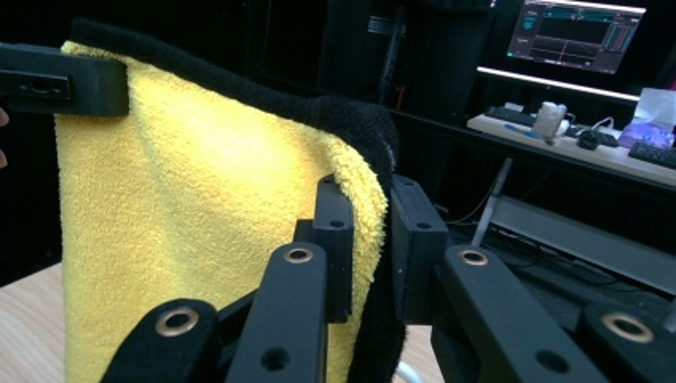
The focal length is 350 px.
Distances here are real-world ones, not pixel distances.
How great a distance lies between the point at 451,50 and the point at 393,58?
19.13 inches

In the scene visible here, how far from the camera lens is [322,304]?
0.06 metres

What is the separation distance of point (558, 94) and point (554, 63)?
0.12 metres

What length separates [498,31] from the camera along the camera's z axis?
1.37 m

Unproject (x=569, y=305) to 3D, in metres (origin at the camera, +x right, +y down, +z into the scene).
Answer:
(1.029, 0.506, 1.521)

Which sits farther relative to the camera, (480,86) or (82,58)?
(480,86)

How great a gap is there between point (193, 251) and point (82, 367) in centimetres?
10.4

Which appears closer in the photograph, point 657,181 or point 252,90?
point 252,90

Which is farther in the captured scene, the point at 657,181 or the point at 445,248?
the point at 657,181

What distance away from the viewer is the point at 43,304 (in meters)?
0.43

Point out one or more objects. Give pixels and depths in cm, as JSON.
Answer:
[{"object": "tissue box", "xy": [656, 112], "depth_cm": 114.0}]

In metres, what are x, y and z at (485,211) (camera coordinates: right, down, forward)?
(0.674, 0.092, 1.575)

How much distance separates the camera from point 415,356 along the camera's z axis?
0.43 metres

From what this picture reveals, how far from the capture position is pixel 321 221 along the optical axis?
76 millimetres

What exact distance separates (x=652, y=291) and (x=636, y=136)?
3.146 ft

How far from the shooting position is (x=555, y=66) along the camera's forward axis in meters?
1.32

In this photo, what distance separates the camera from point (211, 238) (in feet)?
0.47

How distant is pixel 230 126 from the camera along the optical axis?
0.14 meters
